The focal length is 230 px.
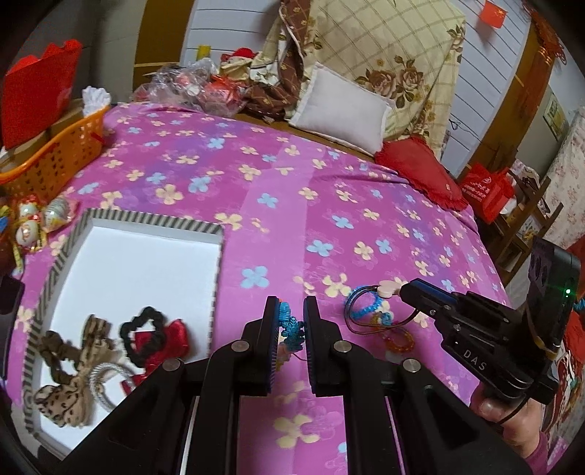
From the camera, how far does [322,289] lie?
30.7cm

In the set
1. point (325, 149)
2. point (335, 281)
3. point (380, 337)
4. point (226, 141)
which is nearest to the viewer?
point (380, 337)

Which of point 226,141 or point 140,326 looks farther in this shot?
point 226,141

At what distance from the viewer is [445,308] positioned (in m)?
0.145

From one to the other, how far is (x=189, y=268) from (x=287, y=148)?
432 millimetres

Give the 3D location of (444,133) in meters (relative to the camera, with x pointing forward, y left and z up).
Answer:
(0.805, -0.728, 0.539)

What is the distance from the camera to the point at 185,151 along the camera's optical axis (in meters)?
0.438

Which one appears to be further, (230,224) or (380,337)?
(230,224)

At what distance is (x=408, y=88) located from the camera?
75.6 centimetres

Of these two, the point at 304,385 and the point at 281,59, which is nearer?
the point at 304,385

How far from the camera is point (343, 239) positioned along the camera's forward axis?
0.389 meters

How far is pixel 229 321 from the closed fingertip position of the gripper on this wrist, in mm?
139

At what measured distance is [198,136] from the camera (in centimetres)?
50.1

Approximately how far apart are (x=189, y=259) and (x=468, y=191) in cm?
142.0

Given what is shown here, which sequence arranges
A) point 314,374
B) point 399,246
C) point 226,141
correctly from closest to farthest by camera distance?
point 314,374 < point 399,246 < point 226,141

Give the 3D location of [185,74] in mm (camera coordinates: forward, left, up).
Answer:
(643, 443, 704)

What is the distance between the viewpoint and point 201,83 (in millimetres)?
675

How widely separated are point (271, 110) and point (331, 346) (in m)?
0.886

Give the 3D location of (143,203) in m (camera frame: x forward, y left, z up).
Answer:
(0.301, 0.242, 0.068)

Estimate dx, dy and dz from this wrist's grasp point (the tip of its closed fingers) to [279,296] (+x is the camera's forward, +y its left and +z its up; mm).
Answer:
(150, 17, -29)

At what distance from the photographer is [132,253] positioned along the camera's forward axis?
0.245 metres

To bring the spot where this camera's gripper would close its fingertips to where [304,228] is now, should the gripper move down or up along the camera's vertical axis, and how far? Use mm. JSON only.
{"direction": "up", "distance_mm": 64}

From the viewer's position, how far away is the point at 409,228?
494mm

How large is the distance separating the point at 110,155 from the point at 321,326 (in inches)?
22.26

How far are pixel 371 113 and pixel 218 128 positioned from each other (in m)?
0.668

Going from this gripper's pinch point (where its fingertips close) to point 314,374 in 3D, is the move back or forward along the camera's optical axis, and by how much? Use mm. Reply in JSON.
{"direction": "back", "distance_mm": 61}

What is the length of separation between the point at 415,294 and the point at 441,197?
0.696 meters
